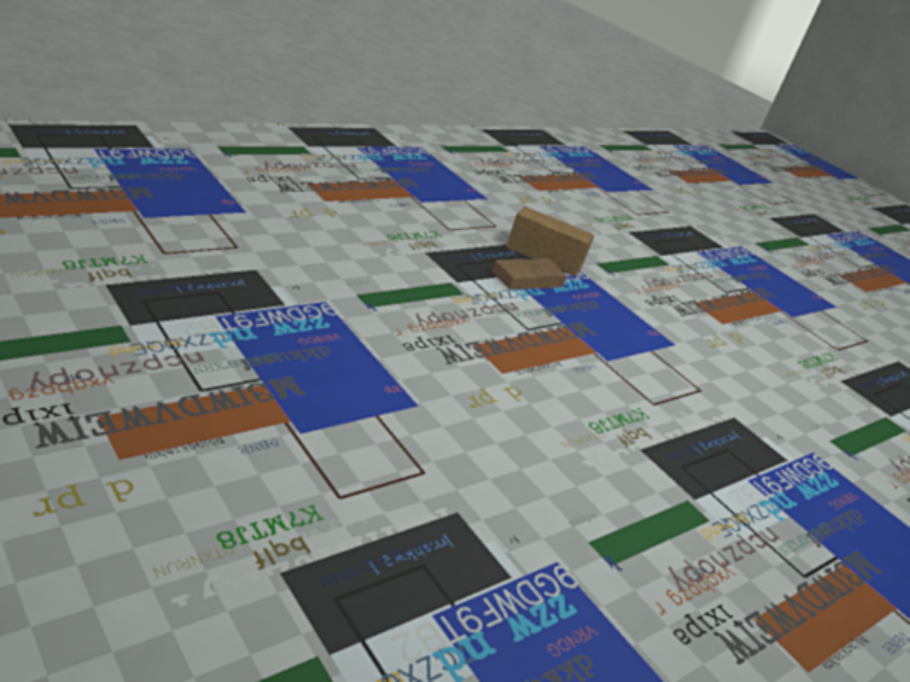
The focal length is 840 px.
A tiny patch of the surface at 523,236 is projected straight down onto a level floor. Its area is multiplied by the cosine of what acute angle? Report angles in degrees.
90
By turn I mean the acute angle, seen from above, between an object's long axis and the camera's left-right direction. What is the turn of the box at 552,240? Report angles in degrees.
23
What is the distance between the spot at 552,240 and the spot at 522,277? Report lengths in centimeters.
7.8
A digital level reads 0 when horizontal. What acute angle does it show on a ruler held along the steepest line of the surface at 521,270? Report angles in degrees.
2
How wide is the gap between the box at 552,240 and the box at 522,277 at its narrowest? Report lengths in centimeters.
1.4
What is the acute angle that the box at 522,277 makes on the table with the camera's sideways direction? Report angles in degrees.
29
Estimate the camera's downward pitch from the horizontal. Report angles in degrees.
32
